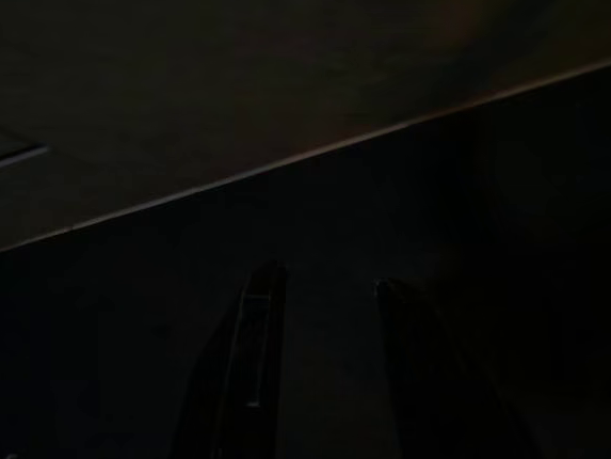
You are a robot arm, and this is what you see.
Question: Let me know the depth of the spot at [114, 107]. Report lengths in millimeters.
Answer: 344 millimeters

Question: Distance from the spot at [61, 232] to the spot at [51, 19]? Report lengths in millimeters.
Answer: 526 millimeters

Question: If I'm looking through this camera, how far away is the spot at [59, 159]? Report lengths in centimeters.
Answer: 41.5 centimeters

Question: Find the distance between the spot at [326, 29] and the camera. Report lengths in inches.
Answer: 12.3 inches

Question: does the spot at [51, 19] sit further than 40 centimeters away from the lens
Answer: No

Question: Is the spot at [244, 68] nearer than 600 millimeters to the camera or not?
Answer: Yes

